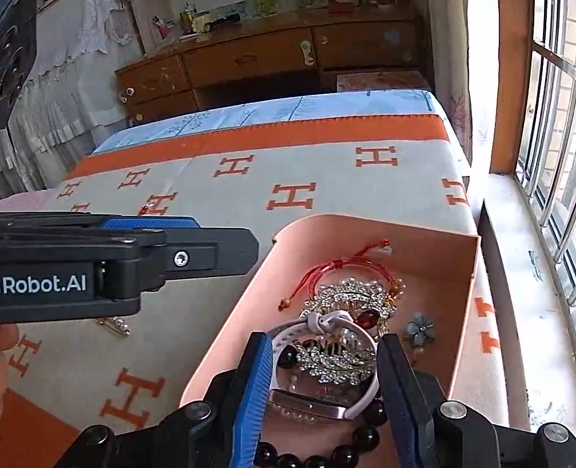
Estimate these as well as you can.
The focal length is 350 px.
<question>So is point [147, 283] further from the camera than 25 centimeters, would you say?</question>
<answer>No.</answer>
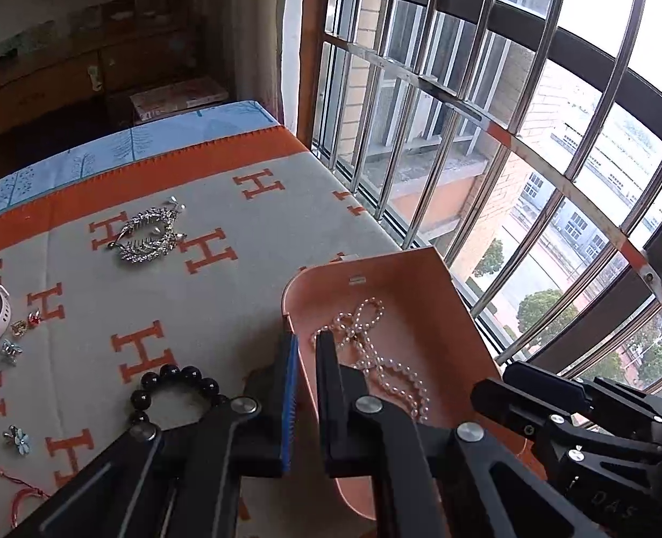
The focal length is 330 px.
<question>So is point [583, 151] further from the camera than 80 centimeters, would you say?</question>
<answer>No.</answer>
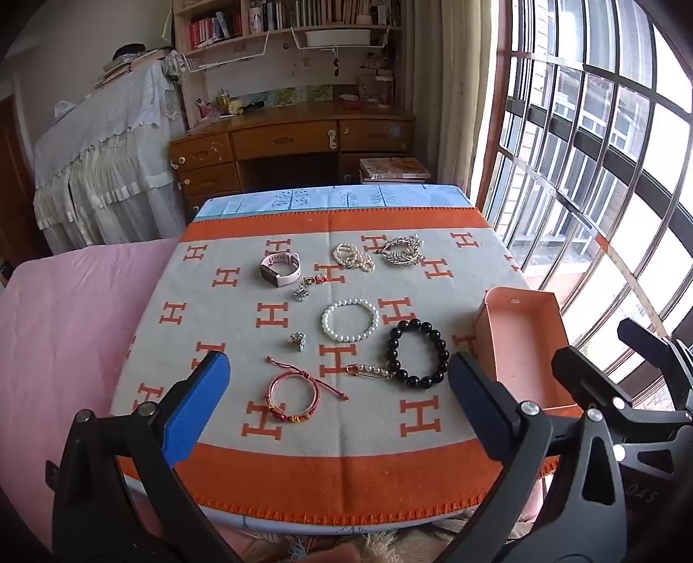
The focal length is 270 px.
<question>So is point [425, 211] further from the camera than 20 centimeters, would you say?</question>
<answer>Yes.</answer>
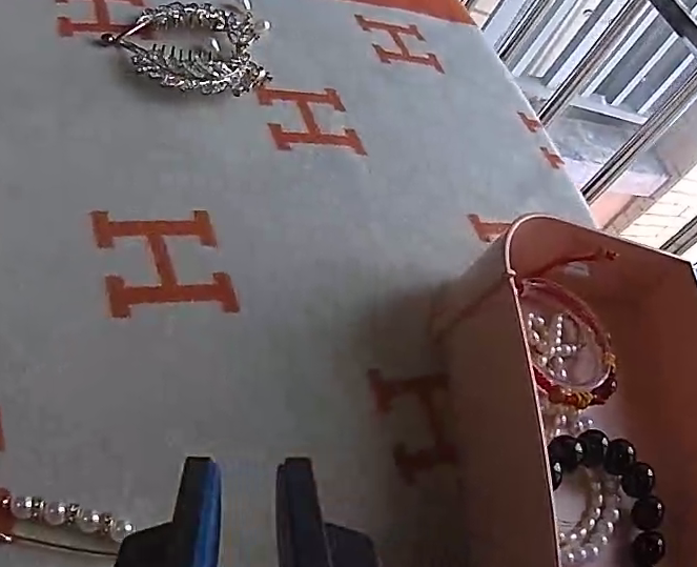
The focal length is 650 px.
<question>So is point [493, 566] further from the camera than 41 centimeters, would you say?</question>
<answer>No.</answer>
